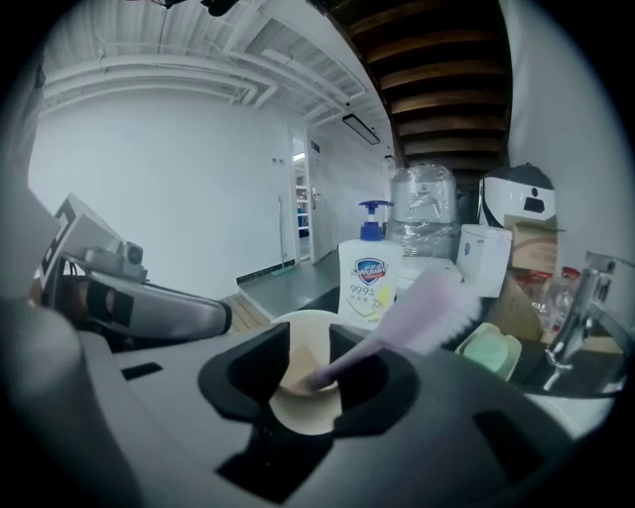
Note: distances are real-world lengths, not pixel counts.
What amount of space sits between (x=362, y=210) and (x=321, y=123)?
197.0cm

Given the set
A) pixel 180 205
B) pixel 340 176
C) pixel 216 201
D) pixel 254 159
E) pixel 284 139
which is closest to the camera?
pixel 180 205

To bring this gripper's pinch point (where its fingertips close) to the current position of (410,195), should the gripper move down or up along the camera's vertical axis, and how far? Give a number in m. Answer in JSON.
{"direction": "up", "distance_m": 0.468}

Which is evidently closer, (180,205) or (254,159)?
(180,205)

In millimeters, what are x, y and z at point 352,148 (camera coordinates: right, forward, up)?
(822, 2715, 2209)

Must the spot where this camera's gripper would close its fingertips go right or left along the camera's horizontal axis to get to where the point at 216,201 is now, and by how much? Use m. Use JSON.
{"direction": "left", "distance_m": 1.003}

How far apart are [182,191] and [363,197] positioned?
129.41 inches

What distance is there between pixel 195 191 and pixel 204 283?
951mm

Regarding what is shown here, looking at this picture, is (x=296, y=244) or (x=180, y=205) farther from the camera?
(x=296, y=244)

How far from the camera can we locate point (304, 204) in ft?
7.205

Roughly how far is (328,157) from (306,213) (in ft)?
3.468

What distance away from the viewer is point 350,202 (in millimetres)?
2862

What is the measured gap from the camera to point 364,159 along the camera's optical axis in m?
3.093

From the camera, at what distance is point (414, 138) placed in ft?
4.135

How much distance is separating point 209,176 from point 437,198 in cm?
200.0

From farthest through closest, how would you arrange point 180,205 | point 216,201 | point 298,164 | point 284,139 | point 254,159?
1. point 298,164
2. point 284,139
3. point 254,159
4. point 216,201
5. point 180,205

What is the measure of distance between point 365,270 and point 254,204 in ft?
5.849

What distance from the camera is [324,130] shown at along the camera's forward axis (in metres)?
2.106

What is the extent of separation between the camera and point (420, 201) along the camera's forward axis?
890 mm

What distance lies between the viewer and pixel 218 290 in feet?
4.982

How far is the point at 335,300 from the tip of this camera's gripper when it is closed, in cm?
22.7

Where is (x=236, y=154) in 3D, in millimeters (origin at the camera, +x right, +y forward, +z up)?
(-862, 1394, 1115)

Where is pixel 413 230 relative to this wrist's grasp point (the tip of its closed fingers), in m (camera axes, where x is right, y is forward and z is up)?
(0.727, 0.853, 0.218)

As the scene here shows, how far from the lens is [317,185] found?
2.084 m

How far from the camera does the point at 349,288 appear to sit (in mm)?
190

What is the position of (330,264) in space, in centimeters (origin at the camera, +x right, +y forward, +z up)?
(24.7, 212.0, -15.7)

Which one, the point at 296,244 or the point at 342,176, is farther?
the point at 342,176
